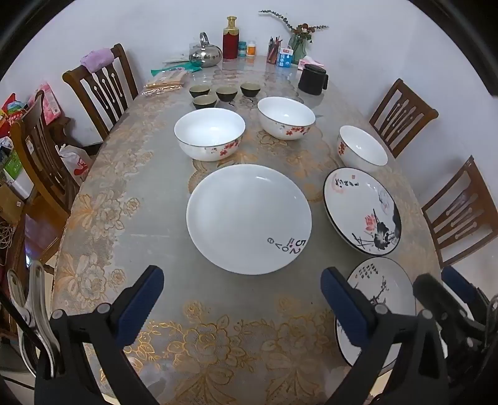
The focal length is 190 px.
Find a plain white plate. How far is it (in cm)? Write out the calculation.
Pixel: (249, 218)
Edges: (186, 219), (311, 219)
Span in pixels = 311 − 186 = 125 px
Physical span ≈ 17.5 cm
Distance from the camera = focal length × physical span ÷ span in pixels = 190 × 17.5 ÷ 125 = 26.6 cm
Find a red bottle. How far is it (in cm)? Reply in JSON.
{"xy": [229, 52], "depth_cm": 71.3}
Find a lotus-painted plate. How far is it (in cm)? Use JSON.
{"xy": [362, 210], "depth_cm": 30.5}
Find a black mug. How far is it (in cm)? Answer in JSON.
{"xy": [313, 79], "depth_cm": 51.4}
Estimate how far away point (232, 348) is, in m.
0.195
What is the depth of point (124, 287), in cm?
21.9
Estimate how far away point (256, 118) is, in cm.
43.4
